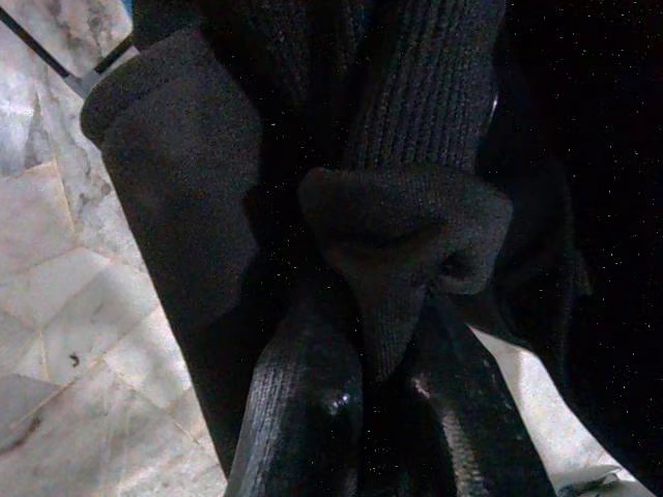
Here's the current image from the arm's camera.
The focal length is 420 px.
Measured from the camera, the farther of the spot at pixel (120, 169) and the spot at pixel (29, 467) is the spot at pixel (29, 467).
The distance from the camera to the spot at pixel (98, 391) is 68.7 centimeters.
Of the pair the spot at pixel (261, 158) and the spot at pixel (8, 205), the one farther out is the spot at pixel (8, 205).
The depth of the spot at pixel (228, 282) is 8.7 centimeters.
In the real scene, the spot at pixel (261, 158) and the spot at pixel (120, 169) are separated by 3.0 centimeters, point to point.
The z-distance from the camera to the spot at pixel (247, 252) is 8.8 centimeters.
Going straight from the spot at pixel (228, 282) to the spot at pixel (8, 205) covers 90.5 centimeters.
